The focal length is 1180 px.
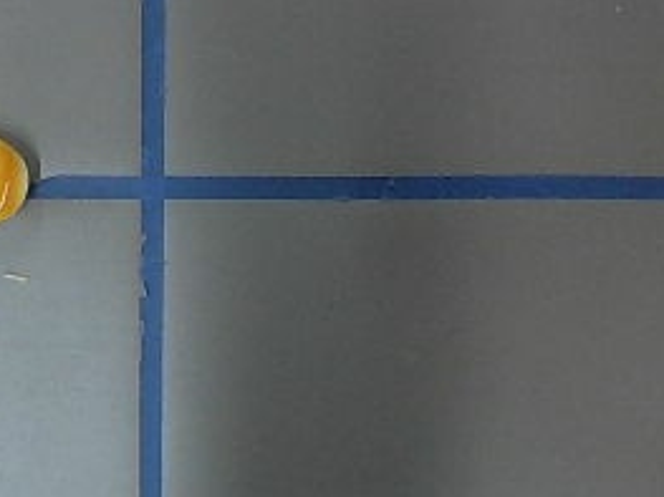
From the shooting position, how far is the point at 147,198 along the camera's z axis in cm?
49.4

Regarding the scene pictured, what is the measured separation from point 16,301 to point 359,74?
17.3cm

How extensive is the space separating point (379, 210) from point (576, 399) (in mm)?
120

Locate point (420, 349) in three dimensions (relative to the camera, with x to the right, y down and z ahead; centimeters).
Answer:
(3.8, 4.4, 51.4)

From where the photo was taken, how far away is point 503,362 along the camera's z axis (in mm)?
518

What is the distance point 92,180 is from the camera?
0.49 metres

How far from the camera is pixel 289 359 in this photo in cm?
50.7

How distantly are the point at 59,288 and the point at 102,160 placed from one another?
0.188 feet

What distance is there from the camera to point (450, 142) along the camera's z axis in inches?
19.99

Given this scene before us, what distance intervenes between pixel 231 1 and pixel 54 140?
9.2 cm

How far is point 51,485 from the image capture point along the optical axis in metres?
0.50

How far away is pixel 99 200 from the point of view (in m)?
0.49

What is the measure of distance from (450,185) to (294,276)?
76 mm

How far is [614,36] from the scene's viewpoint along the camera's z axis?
512 mm

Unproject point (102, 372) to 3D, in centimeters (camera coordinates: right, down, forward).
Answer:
(-9.8, 5.3, 49.8)

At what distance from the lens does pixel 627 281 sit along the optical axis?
522mm

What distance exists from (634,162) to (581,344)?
0.262 feet

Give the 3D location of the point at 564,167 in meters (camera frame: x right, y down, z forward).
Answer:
(0.097, -0.033, 0.514)
